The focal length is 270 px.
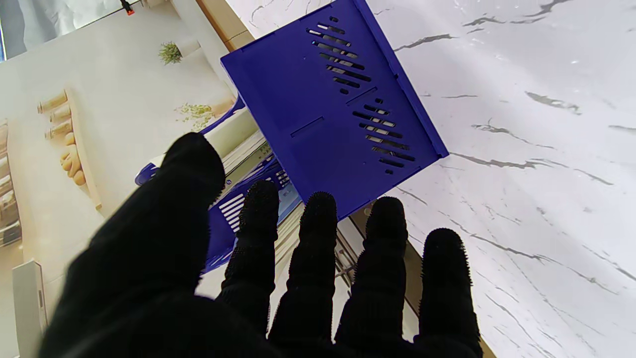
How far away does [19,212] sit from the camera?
2.213 feet

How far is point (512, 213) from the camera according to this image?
201 mm

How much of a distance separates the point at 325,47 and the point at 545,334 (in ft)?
1.028

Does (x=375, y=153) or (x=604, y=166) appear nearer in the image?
(x=604, y=166)

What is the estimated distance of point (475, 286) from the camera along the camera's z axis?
30.1cm

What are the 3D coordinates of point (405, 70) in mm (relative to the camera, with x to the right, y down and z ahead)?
(80, -96, 220)

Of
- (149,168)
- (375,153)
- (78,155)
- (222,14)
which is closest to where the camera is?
(375,153)

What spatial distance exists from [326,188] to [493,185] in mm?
125

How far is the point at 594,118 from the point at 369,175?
13.1 centimetres

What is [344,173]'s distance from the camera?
0.722 ft

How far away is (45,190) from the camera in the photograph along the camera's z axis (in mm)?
692

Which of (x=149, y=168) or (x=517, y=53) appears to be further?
(x=149, y=168)

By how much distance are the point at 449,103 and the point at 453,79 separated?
0.020 metres

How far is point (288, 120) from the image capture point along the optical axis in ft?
0.709

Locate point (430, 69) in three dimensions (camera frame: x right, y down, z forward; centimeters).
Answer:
(9.0, -8.6, 19.7)

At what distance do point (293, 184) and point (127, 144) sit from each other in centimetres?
70.8

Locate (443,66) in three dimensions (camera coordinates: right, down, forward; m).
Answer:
(0.094, -0.083, 0.186)

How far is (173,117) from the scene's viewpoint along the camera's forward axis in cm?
75.6

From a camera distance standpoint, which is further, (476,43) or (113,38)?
(113,38)

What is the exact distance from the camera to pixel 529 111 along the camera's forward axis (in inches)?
5.92

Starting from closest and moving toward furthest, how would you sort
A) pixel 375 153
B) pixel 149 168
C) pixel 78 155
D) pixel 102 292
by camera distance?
pixel 102 292
pixel 375 153
pixel 149 168
pixel 78 155

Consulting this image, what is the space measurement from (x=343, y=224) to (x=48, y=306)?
666 mm

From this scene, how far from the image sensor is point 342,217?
22.0 centimetres
